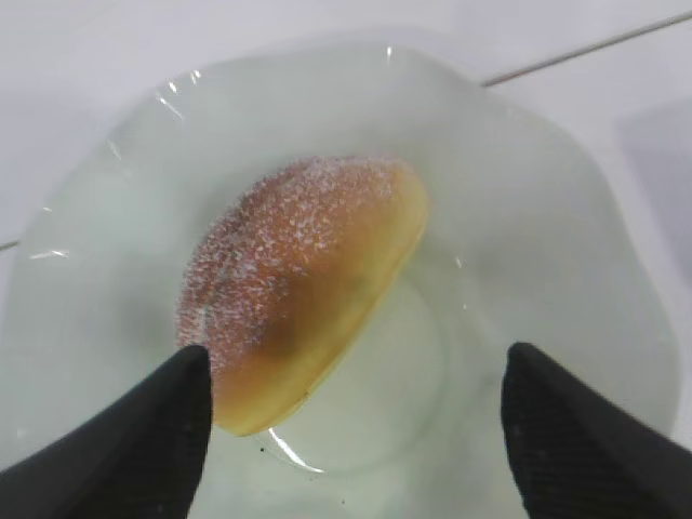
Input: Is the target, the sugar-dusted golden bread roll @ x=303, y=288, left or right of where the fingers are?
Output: left
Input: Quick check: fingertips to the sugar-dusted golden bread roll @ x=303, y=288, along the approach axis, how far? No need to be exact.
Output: 2 inches
